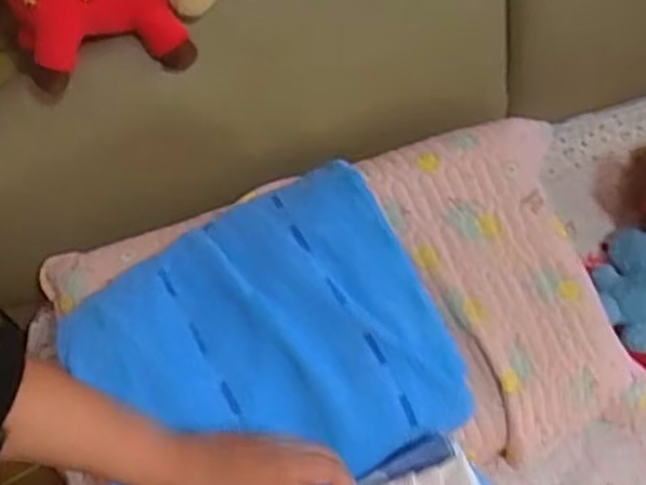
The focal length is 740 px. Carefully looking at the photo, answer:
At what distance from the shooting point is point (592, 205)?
42.67 inches

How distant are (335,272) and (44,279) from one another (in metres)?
0.381

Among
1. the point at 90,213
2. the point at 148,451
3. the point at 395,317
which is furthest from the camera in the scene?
the point at 90,213

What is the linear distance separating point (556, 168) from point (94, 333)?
743 mm

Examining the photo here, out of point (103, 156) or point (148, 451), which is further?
point (103, 156)

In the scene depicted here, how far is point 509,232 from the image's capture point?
0.878m

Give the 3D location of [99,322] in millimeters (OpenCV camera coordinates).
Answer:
(-219, 78, 716)

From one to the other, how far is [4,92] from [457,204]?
552mm

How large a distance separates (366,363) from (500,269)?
25.2cm

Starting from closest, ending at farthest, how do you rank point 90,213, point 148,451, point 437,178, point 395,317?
1. point 148,451
2. point 395,317
3. point 437,178
4. point 90,213

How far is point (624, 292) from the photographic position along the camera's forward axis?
1.004 metres

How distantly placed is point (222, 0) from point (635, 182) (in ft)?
2.033

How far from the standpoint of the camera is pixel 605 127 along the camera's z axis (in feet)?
3.752

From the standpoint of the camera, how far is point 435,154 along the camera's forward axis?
35.71 inches

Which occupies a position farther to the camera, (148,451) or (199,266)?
(199,266)

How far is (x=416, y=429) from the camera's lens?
2.261ft

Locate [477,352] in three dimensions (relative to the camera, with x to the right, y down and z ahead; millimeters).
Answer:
(172, 123, 824)

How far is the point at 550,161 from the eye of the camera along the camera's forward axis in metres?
1.137

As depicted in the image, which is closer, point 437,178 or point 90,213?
point 437,178

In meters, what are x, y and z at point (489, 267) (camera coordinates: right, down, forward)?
(0.192, 0.030, 0.855)

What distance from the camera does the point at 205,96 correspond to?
0.891m

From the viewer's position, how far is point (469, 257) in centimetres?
85.7

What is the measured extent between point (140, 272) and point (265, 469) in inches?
11.69
